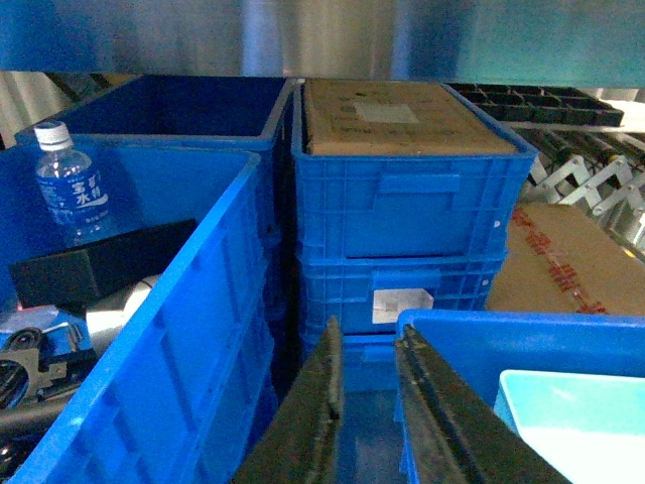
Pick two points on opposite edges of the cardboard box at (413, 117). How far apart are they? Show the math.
Real span ≈ 28.3 cm
Opposite edges: (306, 117), (476, 117)
Span in the image = 476 - 306 = 170 px
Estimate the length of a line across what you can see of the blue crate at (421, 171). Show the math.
Real span ≈ 30.6 cm
Opposite edges: (297, 174), (528, 170)
Span in the image = sqrt((528 - 297)^2 + (174 - 170)^2) = 231 px
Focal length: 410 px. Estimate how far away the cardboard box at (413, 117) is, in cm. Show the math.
Distance = focal length * real span / span in the image = 410 * 28.3 / 170 = 68.3 cm
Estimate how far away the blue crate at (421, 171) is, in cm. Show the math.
Distance = focal length * real span / span in the image = 410 * 30.6 / 231 = 54.3 cm
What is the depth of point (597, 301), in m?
0.74
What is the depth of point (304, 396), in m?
0.07
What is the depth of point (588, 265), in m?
0.83
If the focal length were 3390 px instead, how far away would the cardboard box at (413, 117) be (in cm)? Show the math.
Distance = focal length * real span / span in the image = 3390 * 28.3 / 170 = 564.3 cm
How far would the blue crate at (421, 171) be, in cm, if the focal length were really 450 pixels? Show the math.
Distance = focal length * real span / span in the image = 450 * 30.6 / 231 = 59.6 cm
